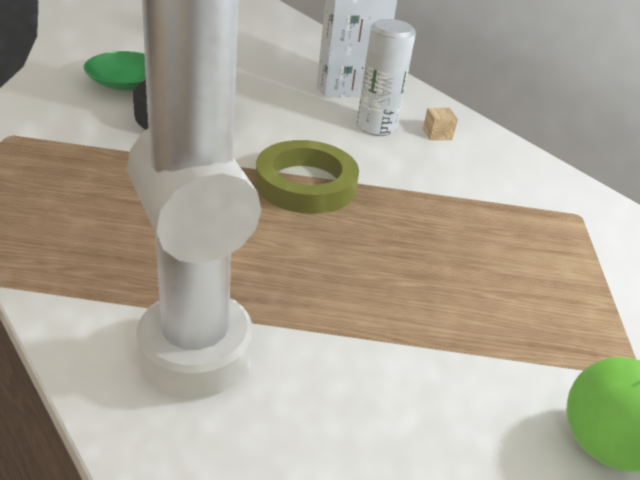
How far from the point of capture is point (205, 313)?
458mm

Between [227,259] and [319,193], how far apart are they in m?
0.242

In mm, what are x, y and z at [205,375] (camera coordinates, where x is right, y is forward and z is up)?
(-82, 470, -97)

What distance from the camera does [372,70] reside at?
78.6 centimetres

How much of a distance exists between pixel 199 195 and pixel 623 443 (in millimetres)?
319

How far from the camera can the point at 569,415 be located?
47.1cm

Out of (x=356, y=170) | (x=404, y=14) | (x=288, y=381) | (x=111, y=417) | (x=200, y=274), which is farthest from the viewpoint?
(x=404, y=14)

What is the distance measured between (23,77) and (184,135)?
23.84 inches

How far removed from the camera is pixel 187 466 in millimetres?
442

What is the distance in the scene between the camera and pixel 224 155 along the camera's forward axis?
0.391 meters

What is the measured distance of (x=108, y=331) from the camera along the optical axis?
1.738 ft

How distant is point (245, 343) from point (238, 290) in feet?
0.326

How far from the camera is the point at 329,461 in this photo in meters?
0.456

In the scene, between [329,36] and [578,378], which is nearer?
[578,378]

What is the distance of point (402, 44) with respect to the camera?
0.761 m

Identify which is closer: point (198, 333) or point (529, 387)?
point (198, 333)

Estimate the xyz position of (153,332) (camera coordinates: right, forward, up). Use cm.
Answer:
(-12.3, 48.7, -6.8)
